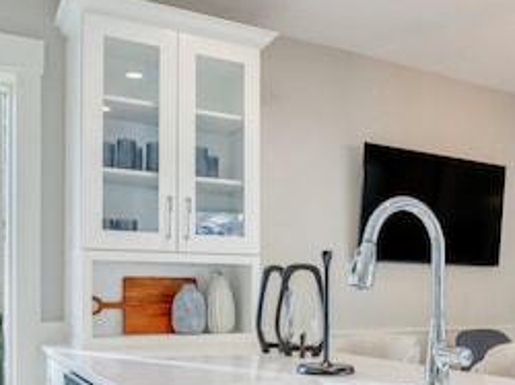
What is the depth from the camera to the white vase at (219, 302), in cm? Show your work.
Opposite edges: (220, 272), (222, 334)
Real size across the view ≈ 27.6 cm
Size in the image = √((222 − 220)² + (334 − 272)²) = 62 px
Focal length ≈ 630 px
Distance from the camera = focal length × real size / size in the image = 630 × 27.6 / 62 = 280.5 cm
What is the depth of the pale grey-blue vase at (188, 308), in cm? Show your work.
Opposite edges: (188, 282), (188, 335)
Real size across the view ≈ 23.0 cm
Size in the image = 335 − 282 = 53 px
Distance from the camera = focal length × real size / size in the image = 630 × 23.0 / 53 = 273.4 cm
